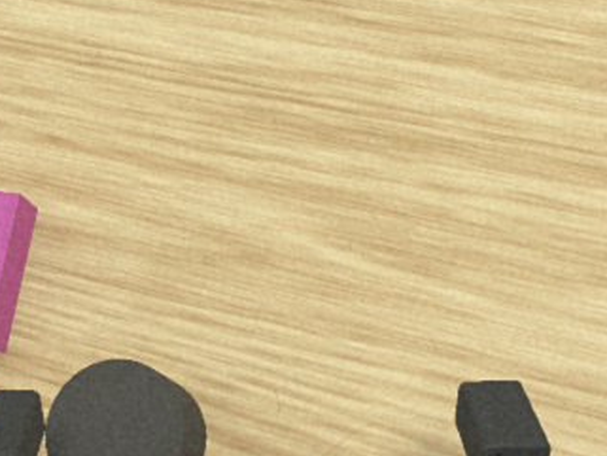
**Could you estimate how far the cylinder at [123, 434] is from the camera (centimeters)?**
I'd estimate 16.0 centimeters.

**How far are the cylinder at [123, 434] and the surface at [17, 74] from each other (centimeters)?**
10.6 centimeters

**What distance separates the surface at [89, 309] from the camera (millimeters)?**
It's roughly 194 millimeters from the lens.

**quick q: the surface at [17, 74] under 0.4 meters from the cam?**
yes

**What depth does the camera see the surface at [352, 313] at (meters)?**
0.189 meters, roughly.

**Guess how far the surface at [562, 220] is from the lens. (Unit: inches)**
Close to 7.6 inches.

